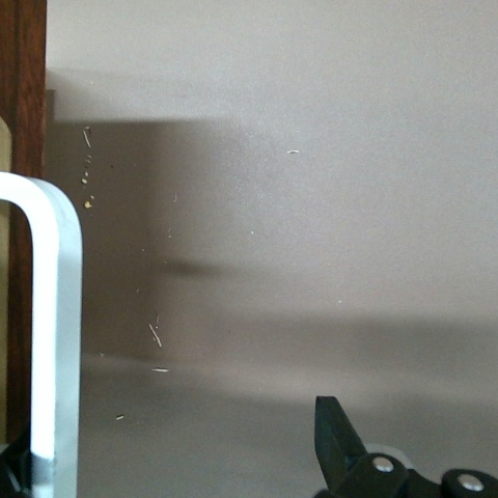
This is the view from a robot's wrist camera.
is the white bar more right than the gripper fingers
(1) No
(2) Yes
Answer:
1
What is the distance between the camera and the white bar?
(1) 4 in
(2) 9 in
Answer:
1
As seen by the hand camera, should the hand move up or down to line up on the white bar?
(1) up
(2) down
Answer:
1
